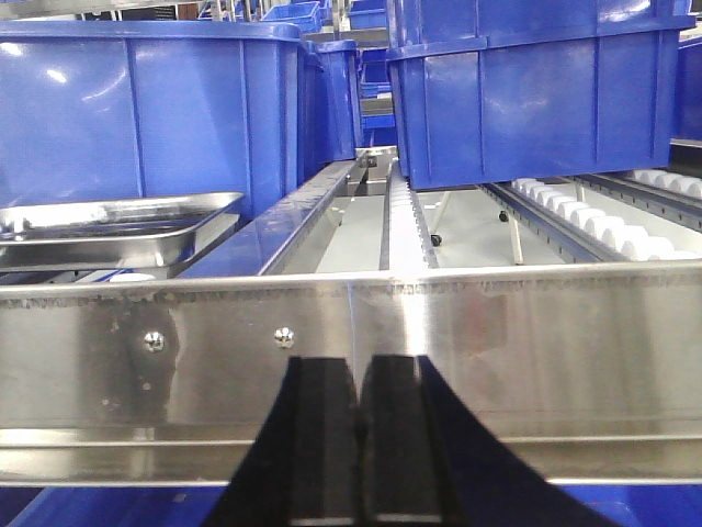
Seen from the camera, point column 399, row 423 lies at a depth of 9.1 centimeters.
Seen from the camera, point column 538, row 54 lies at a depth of 62.5 centimeters.
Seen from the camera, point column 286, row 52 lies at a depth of 50.6 centimeters.
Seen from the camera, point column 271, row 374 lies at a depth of 23.5 centimeters.
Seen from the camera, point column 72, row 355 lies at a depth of 24.1 centimeters.
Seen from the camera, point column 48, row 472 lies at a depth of 25.1 centimeters.
